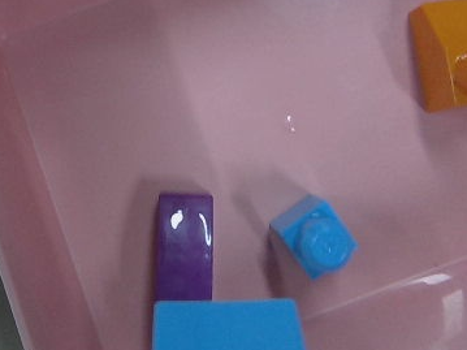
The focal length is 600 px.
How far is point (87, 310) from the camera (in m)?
0.362
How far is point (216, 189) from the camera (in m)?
0.371
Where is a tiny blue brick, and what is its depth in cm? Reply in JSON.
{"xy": [312, 232], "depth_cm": 31.5}
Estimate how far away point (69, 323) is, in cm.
32.3
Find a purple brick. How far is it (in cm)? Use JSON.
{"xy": [185, 214], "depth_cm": 35.0}
